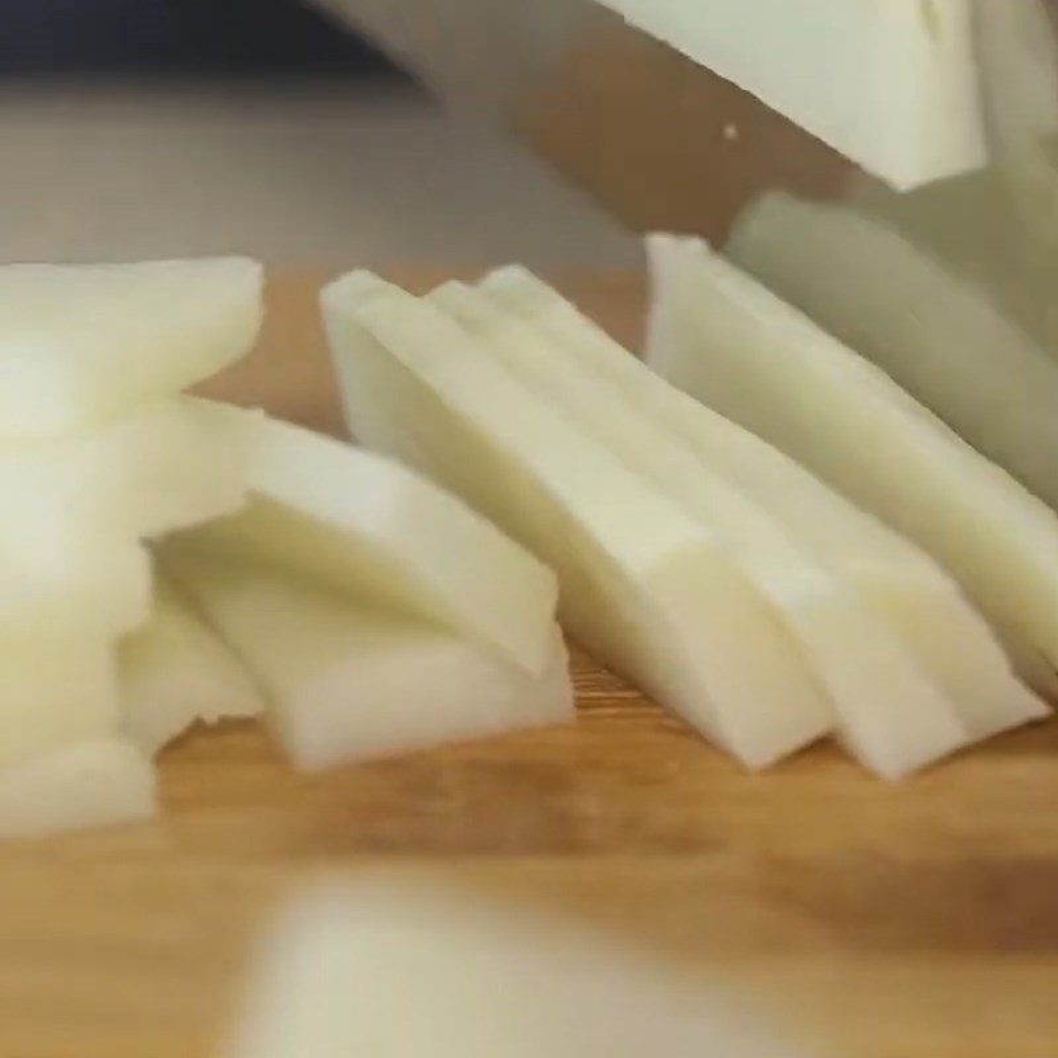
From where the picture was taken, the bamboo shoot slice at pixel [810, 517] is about 0.173m away.
